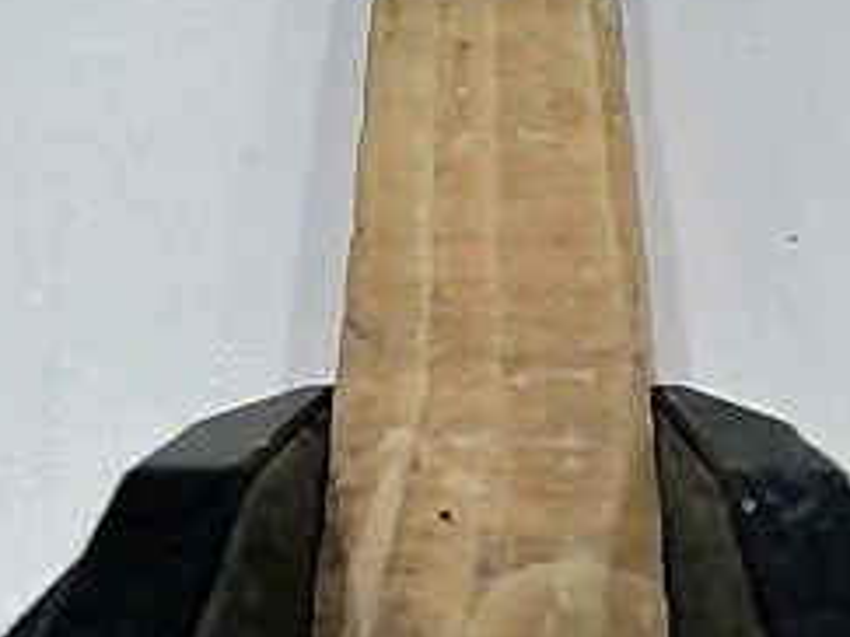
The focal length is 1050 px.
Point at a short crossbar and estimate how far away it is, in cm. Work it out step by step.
Position in the image: (498, 281)
Edge pixels: (337, 376), (652, 376)
Size in pixels = 652 - 337 = 315 px
Real size: about 2.9 cm
Depth = focal length * real size / size in pixels = 1050 * 2.9 / 315 = 9.7 cm
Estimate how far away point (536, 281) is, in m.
0.103
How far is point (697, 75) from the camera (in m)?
0.127
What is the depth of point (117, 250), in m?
0.114
